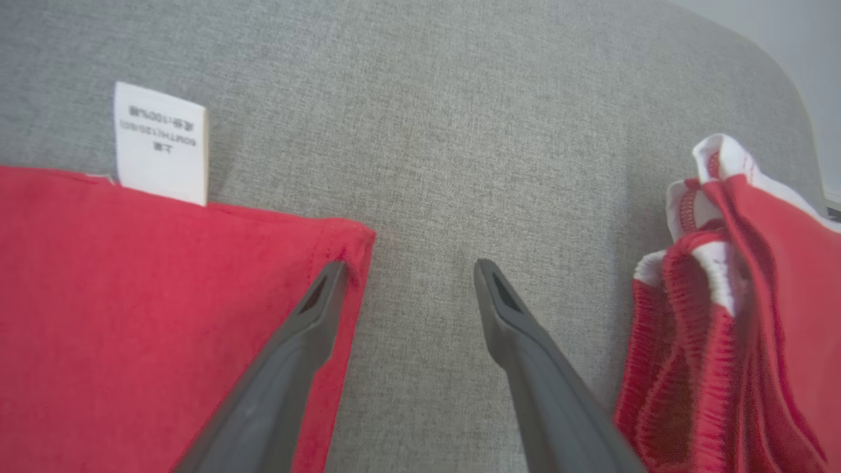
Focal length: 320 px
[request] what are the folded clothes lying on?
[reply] they're lying on a grey fabric-like surface.
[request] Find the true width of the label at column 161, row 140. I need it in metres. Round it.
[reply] 0.03 m.
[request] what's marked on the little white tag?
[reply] small dark printed text
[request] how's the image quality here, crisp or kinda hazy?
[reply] it looks a bit hazy and soft, with washed-out contrast.
